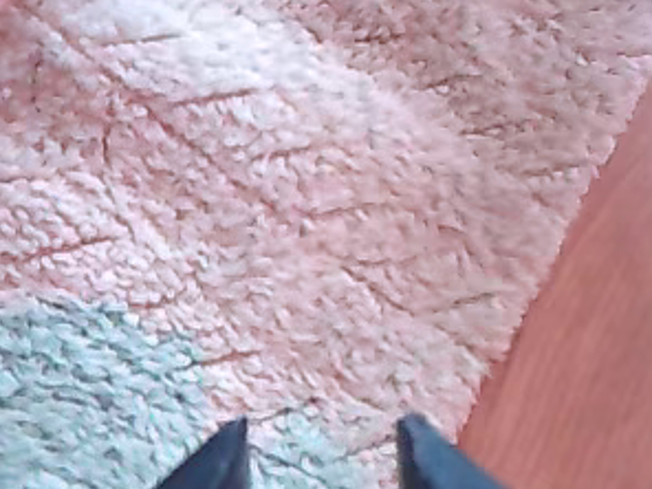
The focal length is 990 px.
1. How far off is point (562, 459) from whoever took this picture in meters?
0.232 m
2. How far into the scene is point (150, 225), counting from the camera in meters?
0.200 m
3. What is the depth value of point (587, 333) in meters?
0.244 m
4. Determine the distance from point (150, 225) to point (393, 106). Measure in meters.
0.065 m
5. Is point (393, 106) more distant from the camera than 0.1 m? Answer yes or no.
yes
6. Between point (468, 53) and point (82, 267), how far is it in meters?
0.111 m
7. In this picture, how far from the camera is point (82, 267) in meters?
0.191 m
